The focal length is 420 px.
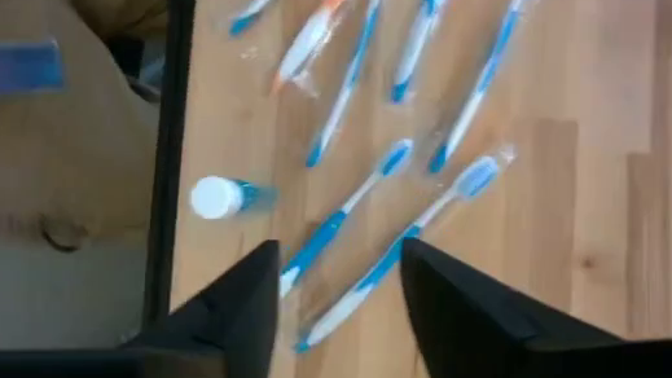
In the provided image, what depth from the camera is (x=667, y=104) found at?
28.4cm

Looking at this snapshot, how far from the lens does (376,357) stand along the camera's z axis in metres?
0.290

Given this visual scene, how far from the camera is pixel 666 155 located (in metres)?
0.282

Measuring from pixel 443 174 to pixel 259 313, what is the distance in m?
0.234

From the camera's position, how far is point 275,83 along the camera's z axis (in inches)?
12.01

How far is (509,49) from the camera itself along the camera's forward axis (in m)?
0.294

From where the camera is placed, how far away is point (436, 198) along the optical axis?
0.952 ft

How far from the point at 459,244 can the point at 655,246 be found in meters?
0.120

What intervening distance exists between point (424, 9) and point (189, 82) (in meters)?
0.177

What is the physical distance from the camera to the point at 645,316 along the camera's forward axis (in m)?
0.277

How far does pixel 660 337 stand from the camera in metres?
0.275

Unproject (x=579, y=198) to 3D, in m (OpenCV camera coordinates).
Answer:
(0.158, 0.006, 0.285)

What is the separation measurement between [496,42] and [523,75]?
0.096ft

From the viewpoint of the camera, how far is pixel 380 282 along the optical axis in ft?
0.948

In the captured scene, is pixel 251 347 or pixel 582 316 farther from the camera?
pixel 582 316

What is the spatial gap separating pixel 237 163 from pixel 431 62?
0.506 ft

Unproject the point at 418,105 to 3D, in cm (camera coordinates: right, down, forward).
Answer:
(5.6, -5.7, 29.5)

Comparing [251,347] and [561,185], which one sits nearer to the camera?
[251,347]

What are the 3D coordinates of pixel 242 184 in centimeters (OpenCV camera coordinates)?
(-5.8, -0.3, 25.9)

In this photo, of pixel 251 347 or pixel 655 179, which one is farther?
pixel 655 179

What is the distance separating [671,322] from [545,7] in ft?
0.715
